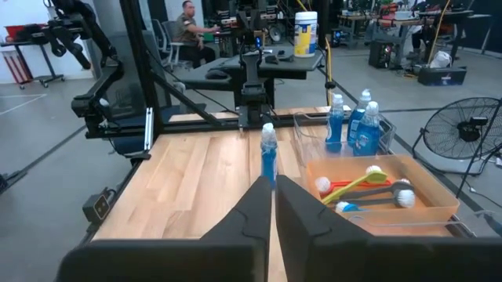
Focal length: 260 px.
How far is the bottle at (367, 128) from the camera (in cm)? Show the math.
True size ≈ 5.5 cm
Edge pixels: (358, 127), (379, 131)
Size in the image = √((379 − 358)² + (131 − 127)²) = 21 px
Depth = focal length × true size ÷ size in the image = 260 × 5.5 ÷ 21 = 68.1 cm
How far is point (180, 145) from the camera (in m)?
0.87
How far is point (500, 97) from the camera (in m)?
3.19
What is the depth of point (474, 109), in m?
1.82
